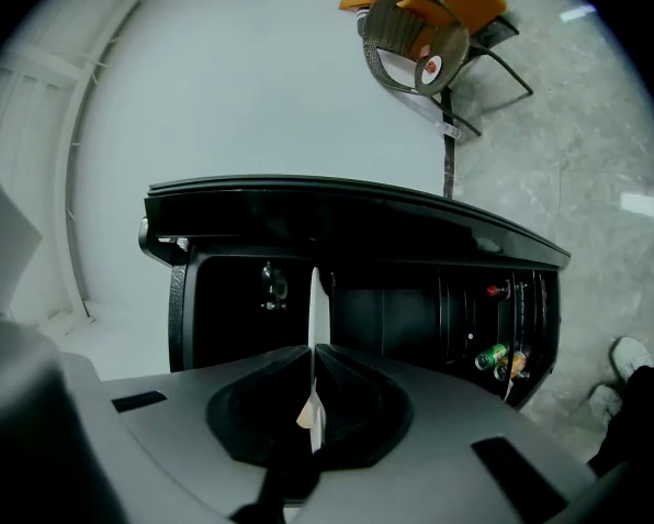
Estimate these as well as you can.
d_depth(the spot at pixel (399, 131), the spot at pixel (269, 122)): 0.089 meters
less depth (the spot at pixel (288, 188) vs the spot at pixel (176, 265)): the spot at pixel (288, 188)
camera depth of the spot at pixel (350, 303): 0.449 meters
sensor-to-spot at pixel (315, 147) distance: 0.614 meters
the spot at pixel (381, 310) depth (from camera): 0.458 meters
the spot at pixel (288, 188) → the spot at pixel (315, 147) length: 0.666 meters
